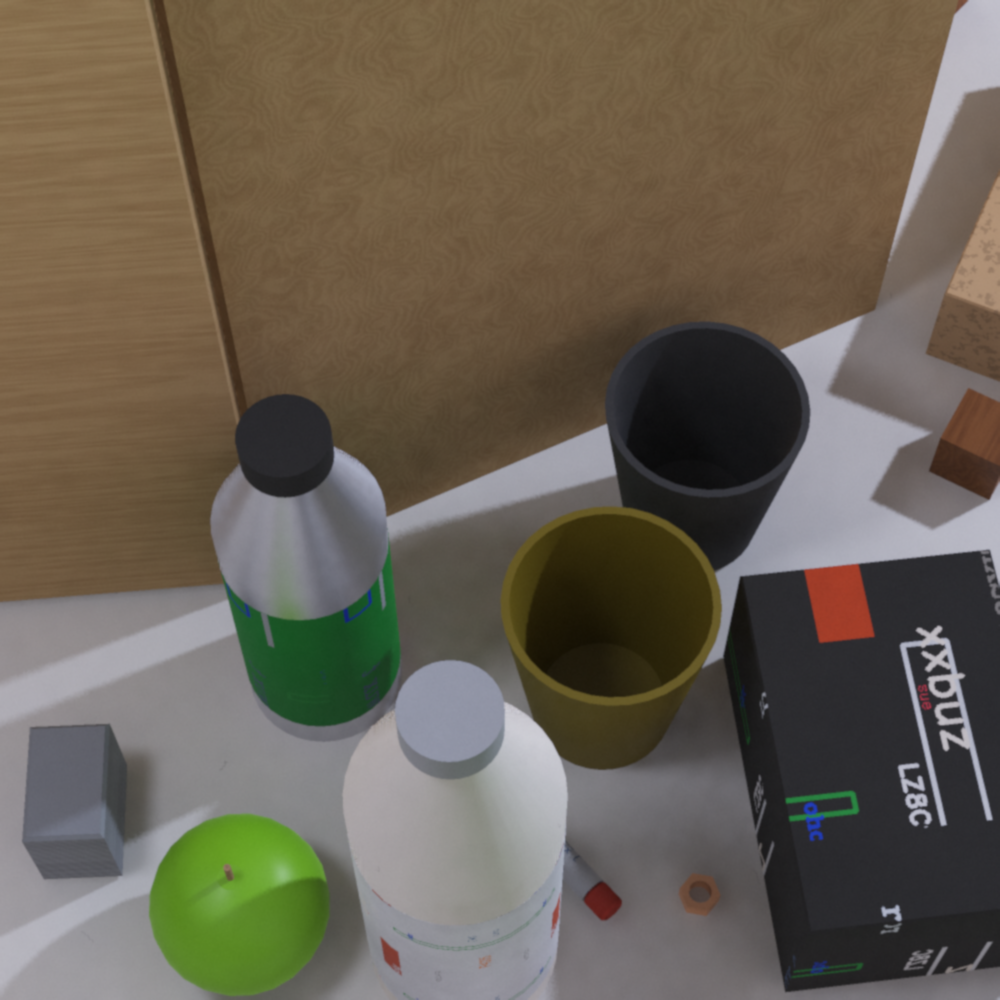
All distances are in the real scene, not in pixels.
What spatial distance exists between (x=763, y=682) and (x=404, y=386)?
0.548ft

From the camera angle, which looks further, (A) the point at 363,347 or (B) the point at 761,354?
(B) the point at 761,354

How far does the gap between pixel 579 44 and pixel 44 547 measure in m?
0.286

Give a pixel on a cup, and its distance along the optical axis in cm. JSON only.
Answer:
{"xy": [706, 431], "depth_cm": 84.4}

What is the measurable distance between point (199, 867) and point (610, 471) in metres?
0.243

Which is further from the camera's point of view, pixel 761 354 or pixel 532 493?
pixel 532 493

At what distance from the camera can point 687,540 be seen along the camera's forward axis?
2.453ft

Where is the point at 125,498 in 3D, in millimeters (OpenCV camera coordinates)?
(-135, -1, 769)

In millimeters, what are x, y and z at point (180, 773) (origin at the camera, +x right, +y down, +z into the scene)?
(-119, 102, 800)

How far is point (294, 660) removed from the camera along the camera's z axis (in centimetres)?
74.1

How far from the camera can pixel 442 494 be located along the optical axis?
0.857 meters

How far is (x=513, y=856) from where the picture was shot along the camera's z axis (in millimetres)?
620

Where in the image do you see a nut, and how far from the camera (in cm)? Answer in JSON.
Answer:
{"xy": [702, 883], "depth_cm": 77.4}

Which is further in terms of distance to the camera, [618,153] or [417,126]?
[618,153]

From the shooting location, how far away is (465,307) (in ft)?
2.460

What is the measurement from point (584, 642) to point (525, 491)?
0.240 feet

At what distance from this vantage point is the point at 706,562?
744 millimetres

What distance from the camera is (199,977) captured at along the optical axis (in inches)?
28.57

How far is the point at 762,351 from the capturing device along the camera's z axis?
794 millimetres
